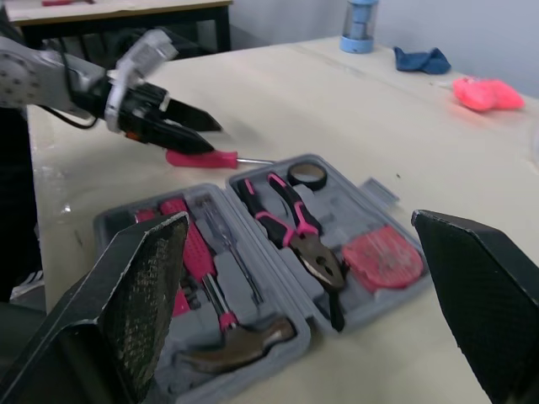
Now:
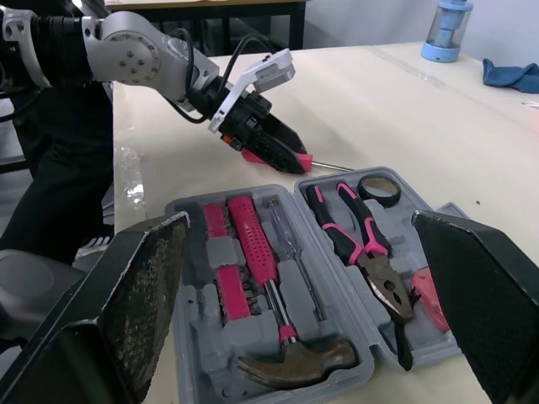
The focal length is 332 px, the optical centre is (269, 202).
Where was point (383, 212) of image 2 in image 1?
[312, 195]
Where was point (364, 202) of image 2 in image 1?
[293, 188]
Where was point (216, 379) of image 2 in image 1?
[161, 378]
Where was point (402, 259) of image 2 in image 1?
[331, 235]
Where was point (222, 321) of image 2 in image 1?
hidden
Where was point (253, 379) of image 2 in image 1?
[197, 370]
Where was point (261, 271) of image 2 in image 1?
[198, 267]
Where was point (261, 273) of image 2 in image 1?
[198, 268]
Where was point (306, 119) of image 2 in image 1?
[235, 118]
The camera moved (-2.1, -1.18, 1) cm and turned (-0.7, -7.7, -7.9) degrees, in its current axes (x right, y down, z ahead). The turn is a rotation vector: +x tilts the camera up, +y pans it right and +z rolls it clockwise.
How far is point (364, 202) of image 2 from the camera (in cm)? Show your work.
In image 1: (293, 188)
Lens distortion: small
Without the rotation = (293, 188) rotated by (0.7, 7.7, 7.9) degrees = (340, 190)
Shift in x = 340 - 364 = -24 px
Pixels from centre = 340 - 269 = 71 px
Depth = (focal length · move right - pixels from centre · move ahead) / shift = (332 · (-2.1) - 71 · 1) / (-24) = (-697.2 - 71) / (-24) = -768.2 / (-24) = 32.0 cm
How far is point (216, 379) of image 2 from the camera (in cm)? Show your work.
In image 1: (161, 378)
Lens distortion: small
Without the rotation = (161, 378) rotated by (0.7, 7.7, 7.9) degrees = (187, 354)
Shift in x = 187 - 216 = -29 px
Pixels from centre = 187 - 269 = -82 px
Depth = (focal length · move right - pixels from centre · move ahead) / shift = (332 · (-2.1) - (-82) · 1) / (-29) = (-697.2 - (-82)) / (-29) = -615.2 / (-29) = 21.2 cm
